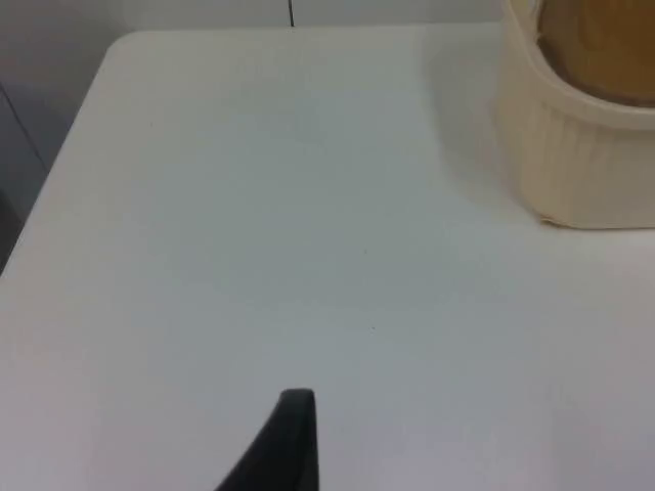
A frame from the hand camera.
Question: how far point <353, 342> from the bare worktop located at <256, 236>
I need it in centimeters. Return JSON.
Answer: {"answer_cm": 13.5}

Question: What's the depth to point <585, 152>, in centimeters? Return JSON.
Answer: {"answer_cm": 46.0}

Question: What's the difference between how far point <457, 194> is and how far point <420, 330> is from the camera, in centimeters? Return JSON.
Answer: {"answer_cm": 9.3}

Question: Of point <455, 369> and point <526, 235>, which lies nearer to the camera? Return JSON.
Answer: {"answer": "point <455, 369>"}

